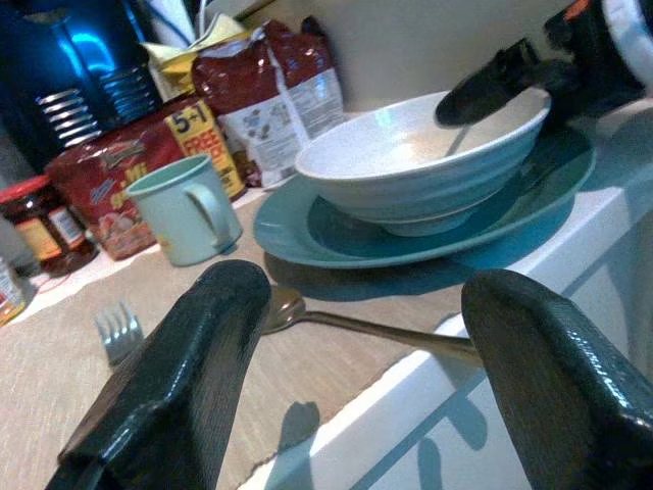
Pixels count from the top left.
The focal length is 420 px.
Figure out the depth difference between the spot at pixel (382,308) and the closer spot at pixel (231,330)

Around 15.7 cm, I think.

From the camera, how far is the spot at pixel (633,97)?

It's roughly 21.0 cm from the lens.

How far from the camera would you say the spot at pixel (74,370) is?

Its depth is about 28.6 cm.

For this image, determine the depth of the spot at pixel (616,103).

That's 21.6 cm.

Range to the spot at pixel (259,387)?

21.3 cm or so.

